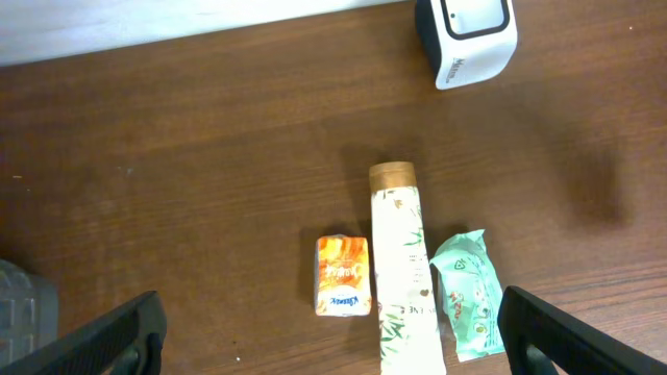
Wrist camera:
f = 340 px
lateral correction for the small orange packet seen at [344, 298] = Right
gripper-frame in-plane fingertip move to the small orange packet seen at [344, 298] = Right 10 millimetres and down 172 millimetres
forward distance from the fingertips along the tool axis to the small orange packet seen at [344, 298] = 181 millimetres
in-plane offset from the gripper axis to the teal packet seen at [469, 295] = Right 126 millimetres and down 155 millimetres
